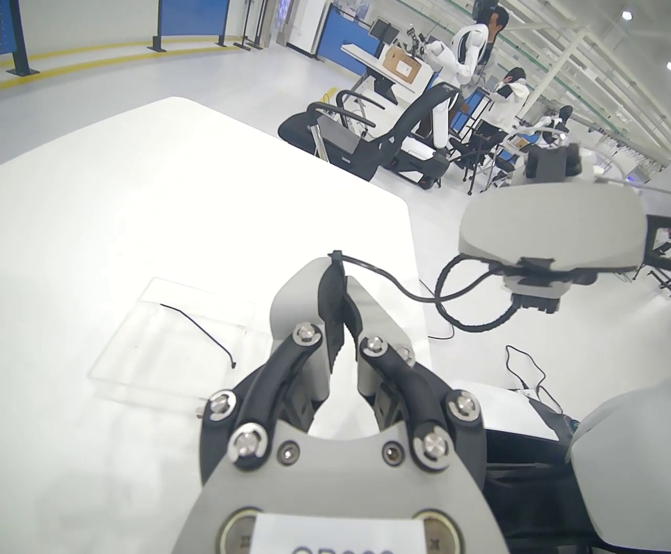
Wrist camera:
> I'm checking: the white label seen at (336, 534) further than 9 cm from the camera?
no
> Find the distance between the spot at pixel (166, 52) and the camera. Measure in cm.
232.6
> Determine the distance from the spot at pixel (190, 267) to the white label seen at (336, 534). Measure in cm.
30.5
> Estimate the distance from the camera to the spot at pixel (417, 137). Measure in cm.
225.9
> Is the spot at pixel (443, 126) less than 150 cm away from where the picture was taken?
no
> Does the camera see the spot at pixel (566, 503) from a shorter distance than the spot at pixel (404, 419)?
no
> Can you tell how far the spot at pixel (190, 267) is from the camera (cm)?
28.8
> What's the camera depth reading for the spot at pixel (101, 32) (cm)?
167.8
